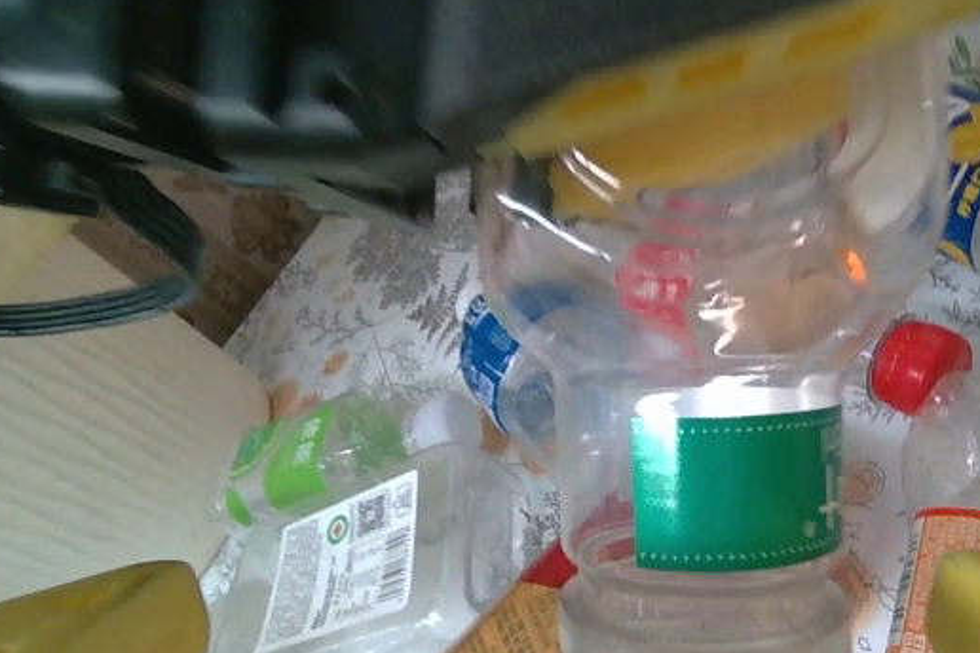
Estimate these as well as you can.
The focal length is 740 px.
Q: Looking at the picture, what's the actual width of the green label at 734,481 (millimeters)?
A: 19 millimeters
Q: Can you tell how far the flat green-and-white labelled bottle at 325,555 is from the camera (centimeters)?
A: 31.8 centimeters
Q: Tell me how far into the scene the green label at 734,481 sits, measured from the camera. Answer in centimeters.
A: 9.4 centimeters
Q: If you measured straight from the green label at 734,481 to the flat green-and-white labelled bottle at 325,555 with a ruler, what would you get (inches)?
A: 10.6 inches
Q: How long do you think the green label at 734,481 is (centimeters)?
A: 2.8 centimeters
